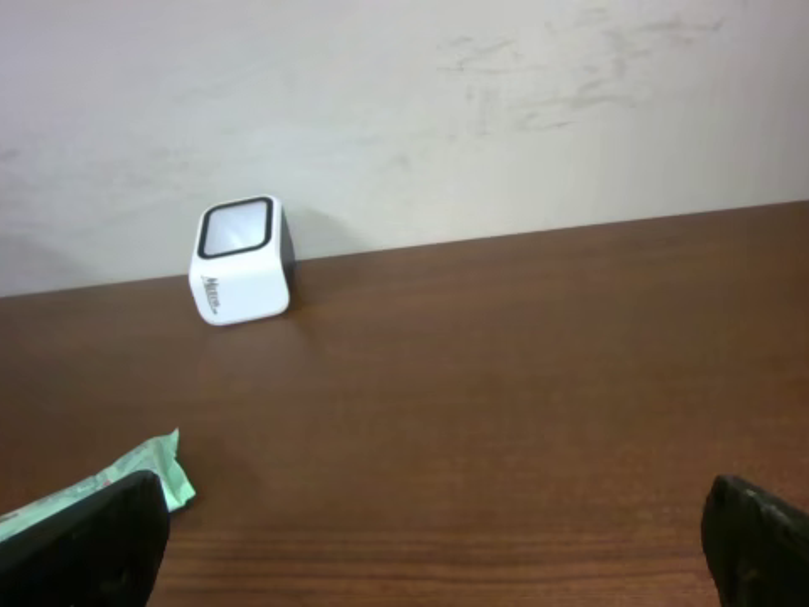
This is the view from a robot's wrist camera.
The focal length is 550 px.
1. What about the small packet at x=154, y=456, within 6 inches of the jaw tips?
No
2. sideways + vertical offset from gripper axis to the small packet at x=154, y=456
6.7 inches left, then 6.0 inches down
